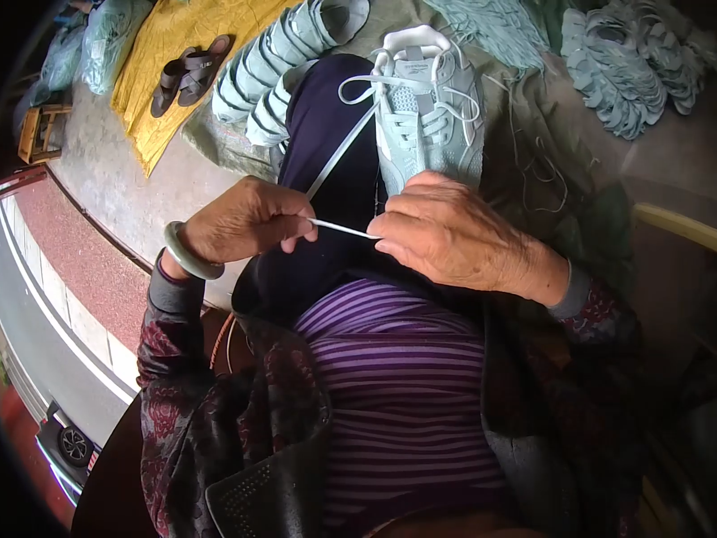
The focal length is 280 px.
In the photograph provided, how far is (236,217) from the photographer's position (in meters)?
0.21

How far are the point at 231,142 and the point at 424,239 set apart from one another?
0.70m

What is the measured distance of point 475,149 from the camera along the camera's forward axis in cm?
25.6

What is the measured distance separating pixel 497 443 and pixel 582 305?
0.508 ft

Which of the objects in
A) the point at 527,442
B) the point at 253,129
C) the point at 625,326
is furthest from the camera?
the point at 253,129

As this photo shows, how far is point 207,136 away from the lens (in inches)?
25.27

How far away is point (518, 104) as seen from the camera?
561mm

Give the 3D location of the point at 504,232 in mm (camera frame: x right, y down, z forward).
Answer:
(116, -30, 198)

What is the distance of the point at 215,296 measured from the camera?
84.3cm

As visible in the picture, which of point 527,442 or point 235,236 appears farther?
point 235,236

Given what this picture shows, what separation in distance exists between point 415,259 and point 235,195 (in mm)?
165

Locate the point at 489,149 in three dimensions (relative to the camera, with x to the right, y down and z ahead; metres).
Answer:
(0.350, -0.331, 0.642)

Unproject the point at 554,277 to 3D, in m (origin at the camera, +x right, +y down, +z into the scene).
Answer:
(0.166, 0.008, 0.193)

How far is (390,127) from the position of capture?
247mm

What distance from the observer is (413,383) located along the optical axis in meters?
0.22

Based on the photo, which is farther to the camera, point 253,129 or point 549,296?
point 253,129

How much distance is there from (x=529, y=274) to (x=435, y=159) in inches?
5.51

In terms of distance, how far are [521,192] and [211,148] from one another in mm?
915

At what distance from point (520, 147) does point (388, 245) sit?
2.221ft

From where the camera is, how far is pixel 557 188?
0.66m

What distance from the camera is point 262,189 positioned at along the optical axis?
0.715 feet

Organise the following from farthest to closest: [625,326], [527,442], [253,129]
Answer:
[253,129]
[625,326]
[527,442]

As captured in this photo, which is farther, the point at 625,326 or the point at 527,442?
the point at 625,326
